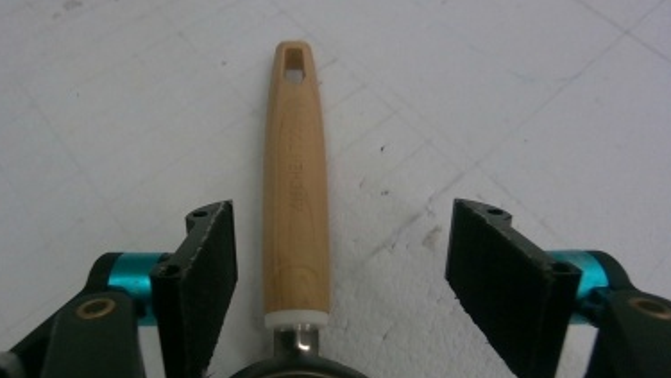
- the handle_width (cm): 2
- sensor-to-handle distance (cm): 14
